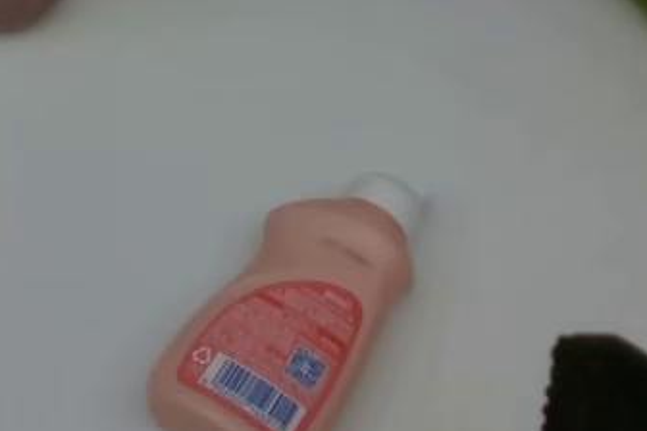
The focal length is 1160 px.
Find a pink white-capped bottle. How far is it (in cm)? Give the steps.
Pixel: (251, 387)
Opposite edges: (237, 277), (365, 362)
Size in the image = √((365 − 237)² + (362 − 277)²) = 154 px
Real size ≈ 4.7 cm
Depth = focal length × real size / size in the image = 1160 × 4.7 / 154 = 35.4 cm
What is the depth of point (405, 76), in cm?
46.3
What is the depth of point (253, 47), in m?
0.468
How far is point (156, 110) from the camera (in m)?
0.448
